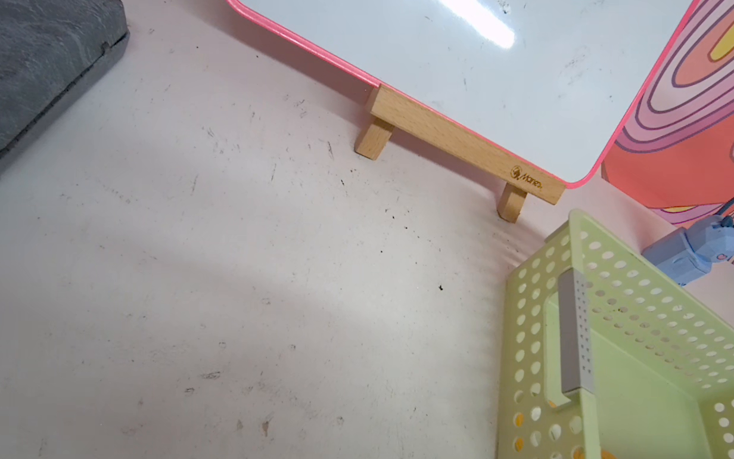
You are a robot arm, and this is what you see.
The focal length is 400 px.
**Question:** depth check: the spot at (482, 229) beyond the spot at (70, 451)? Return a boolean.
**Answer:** True

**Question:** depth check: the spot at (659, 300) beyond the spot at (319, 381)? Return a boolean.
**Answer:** True

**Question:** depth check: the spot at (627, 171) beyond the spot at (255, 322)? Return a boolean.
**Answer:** True

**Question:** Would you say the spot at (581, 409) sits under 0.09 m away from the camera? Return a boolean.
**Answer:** False

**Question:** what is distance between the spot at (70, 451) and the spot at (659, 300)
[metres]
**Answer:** 0.403 m

